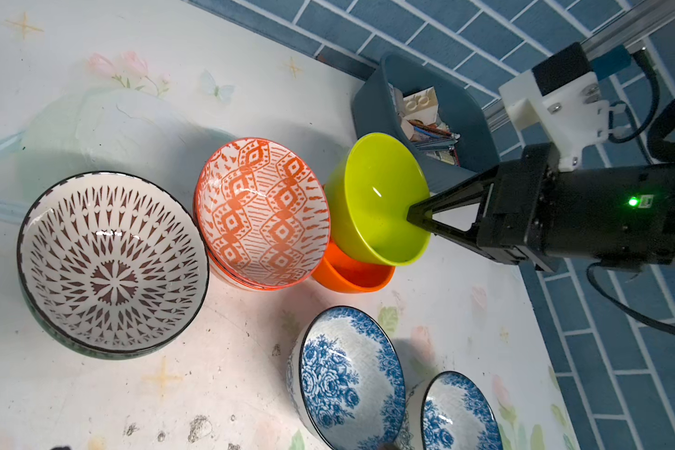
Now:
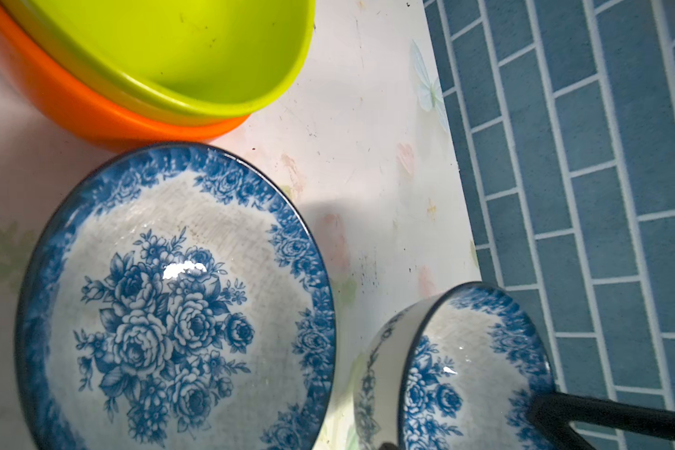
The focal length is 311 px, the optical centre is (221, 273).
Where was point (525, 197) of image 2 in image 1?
[600, 339]
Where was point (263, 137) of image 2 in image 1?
hidden
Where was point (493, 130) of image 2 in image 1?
[561, 281]
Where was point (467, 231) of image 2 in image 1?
[545, 358]
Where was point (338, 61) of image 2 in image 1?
hidden
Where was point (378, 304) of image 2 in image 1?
hidden
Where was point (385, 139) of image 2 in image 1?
[461, 283]
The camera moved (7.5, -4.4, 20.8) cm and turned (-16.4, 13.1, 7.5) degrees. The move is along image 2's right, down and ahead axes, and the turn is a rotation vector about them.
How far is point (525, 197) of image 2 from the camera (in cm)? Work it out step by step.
Same point in image 1: (600, 339)
Lens distortion: small
Without the rotation = (600, 339) rotated by (16.4, -13.1, -7.5) degrees = (460, 209)
Shift in x = 460 − 525 = -65 px
Pixels from centre = 460 − 221 = 239 px
Depth = (focal length × move right − pixels from centre × move ahead) / shift = (311 × 7.5 − 239 × 20.8) / (-65) = (2332.5 − 4971.2) / (-65) = -2638.7 / (-65) = 40.6 cm
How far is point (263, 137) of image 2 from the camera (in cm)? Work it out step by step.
Same point in image 1: hidden, so can't triangulate
Depth ≈ 20.4 cm
